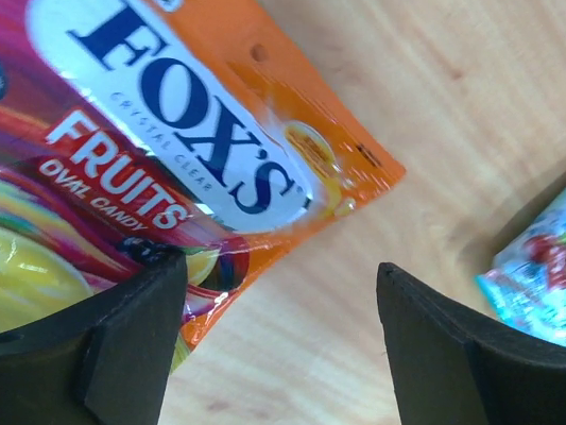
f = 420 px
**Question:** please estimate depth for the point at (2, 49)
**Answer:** roughly 3.9in

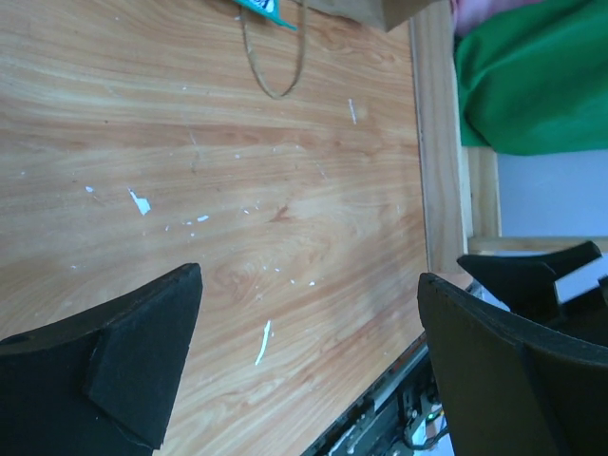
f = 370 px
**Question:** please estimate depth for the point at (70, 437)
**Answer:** roughly 2.9in

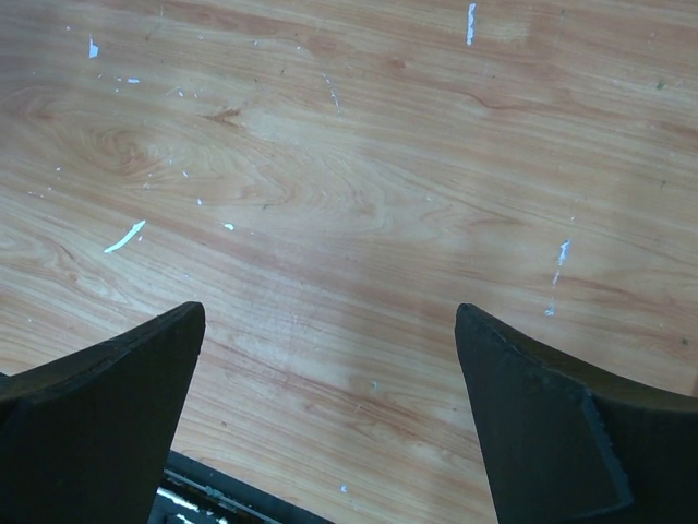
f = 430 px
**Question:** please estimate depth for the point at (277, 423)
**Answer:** roughly 9.5in

